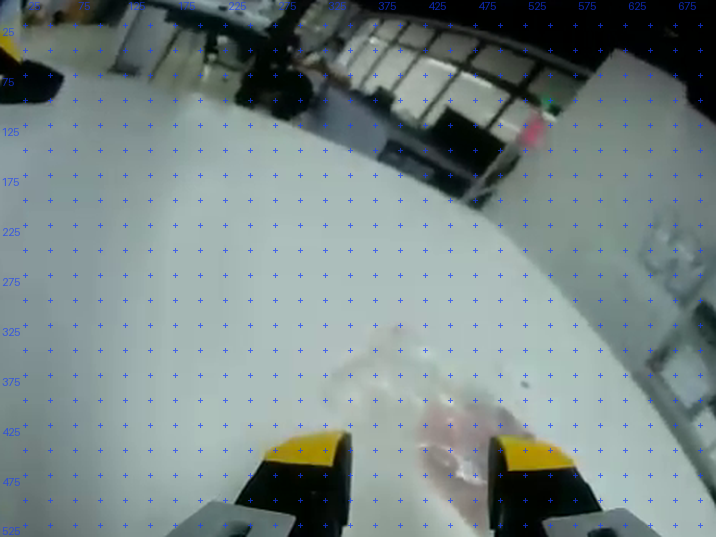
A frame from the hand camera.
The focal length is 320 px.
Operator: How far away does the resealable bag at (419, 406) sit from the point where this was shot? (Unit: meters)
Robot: 0.17
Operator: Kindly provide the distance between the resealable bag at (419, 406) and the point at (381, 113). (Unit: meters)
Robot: 2.29
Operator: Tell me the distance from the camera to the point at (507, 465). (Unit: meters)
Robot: 0.08
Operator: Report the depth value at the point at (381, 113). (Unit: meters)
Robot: 2.13
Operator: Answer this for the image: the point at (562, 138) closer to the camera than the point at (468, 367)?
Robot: Nope
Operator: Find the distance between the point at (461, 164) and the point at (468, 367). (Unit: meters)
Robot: 2.52
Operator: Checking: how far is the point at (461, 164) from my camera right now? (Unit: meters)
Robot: 2.45
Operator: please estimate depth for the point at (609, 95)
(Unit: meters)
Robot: 1.79
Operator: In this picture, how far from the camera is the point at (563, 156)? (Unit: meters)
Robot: 2.13
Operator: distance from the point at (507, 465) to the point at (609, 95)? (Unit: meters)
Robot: 3.01
